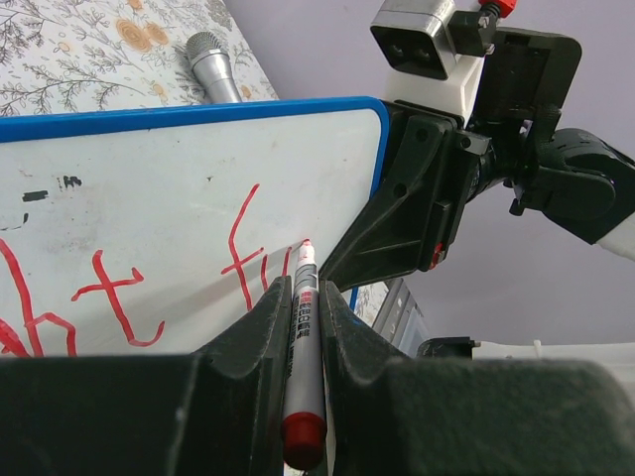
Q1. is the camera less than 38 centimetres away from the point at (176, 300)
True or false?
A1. true

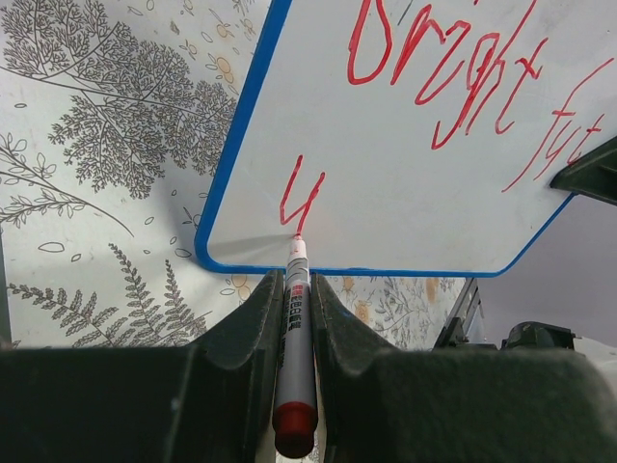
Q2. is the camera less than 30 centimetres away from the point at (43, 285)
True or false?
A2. true

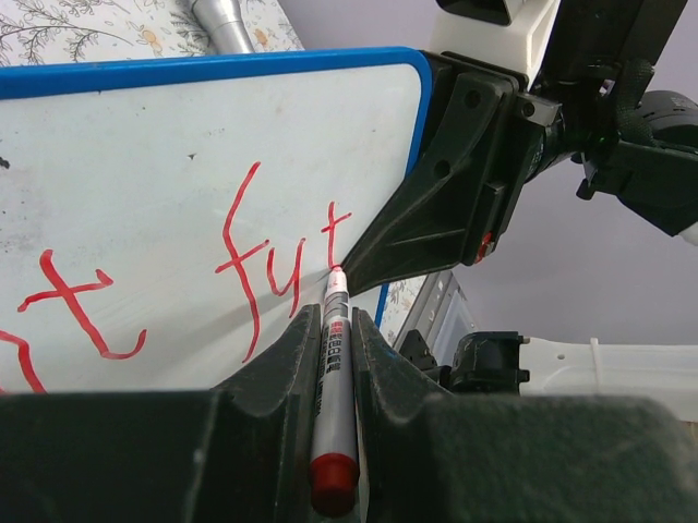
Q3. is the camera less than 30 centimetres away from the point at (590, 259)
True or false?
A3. false

